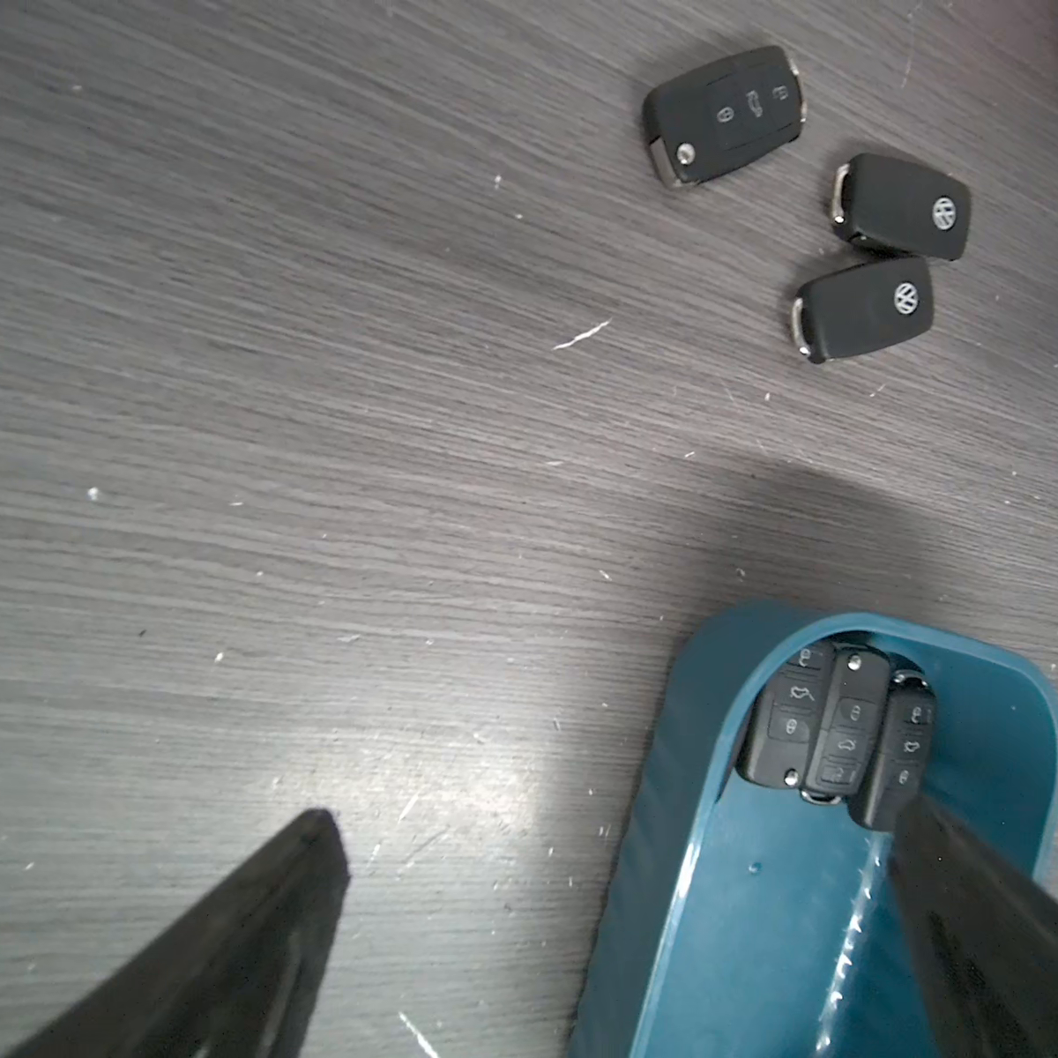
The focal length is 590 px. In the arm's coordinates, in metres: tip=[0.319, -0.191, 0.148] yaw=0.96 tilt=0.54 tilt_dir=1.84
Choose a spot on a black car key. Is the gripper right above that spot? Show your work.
Black car key: at (729, 112)
Spot straight below the gripper: (480, 637)
Error right in the image ≈ 0.089 m
Error up in the image ≈ 0.180 m
Image right, in the arm's axes = (cos(yaw), sin(yaw)) = (cos(0.96), sin(0.96)) = (0.574, 0.819)
Image up, in the arm's axes = (-sin(yaw), cos(yaw)) = (-0.819, 0.574)
Move = error right × image right + error up × image up = 0.089 × (0.574, 0.819) + 0.180 × (-0.819, 0.574) = (-0.096, 0.176) m
Target = tip + move = (0.319, -0.191) + (-0.096, 0.176) = (0.223, -0.015) m
Distance to move = √((-0.096)² + 0.176²) = 0.200 m
Lined up (within 0.02 m)? 0.200 ≥ 0.02, so no
